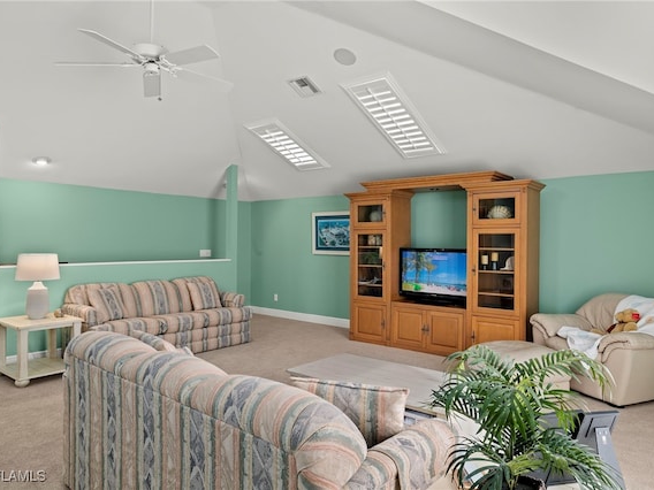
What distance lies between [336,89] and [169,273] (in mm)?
3265

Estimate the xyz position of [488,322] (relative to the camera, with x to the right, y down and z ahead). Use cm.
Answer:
(177, 85, 508)

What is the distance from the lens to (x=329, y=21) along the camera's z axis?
13.4 ft

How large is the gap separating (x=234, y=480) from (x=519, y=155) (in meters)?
4.62

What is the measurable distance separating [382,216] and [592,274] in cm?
245

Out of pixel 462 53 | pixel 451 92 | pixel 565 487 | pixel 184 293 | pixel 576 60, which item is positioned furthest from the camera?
pixel 184 293

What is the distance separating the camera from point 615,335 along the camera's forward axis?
12.8 feet

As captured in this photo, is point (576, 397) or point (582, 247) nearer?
point (576, 397)

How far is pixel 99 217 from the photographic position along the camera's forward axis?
6481 mm

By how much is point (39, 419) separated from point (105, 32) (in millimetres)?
3354

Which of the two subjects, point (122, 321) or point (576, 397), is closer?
point (576, 397)

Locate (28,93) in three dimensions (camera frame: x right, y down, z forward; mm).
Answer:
(-2935, -1488, 4634)

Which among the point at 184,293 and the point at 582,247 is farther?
the point at 184,293

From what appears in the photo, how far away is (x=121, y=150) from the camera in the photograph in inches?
232

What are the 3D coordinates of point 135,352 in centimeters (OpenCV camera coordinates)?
(-85, 48, 208)

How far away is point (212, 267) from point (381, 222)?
254 cm

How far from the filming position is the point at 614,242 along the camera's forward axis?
15.9 feet

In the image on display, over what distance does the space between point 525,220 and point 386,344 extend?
7.50ft

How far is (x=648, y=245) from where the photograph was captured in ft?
15.3

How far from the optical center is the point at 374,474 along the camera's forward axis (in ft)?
4.49

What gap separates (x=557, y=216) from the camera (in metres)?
5.21

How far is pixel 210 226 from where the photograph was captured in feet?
26.2

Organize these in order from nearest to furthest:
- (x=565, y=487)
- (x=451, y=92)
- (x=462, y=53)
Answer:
(x=565, y=487) < (x=462, y=53) < (x=451, y=92)
